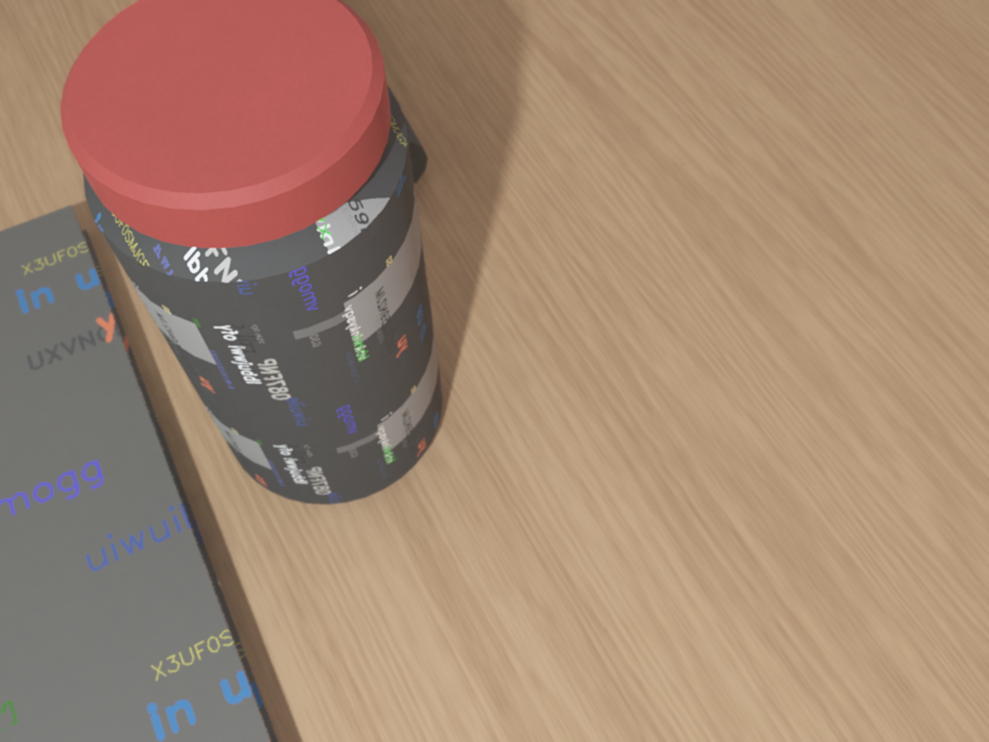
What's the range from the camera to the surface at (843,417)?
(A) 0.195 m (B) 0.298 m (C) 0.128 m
(B)
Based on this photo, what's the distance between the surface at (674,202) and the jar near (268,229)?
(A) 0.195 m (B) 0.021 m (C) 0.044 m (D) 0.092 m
(A)
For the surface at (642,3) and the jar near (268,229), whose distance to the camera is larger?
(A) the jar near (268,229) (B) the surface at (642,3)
(B)
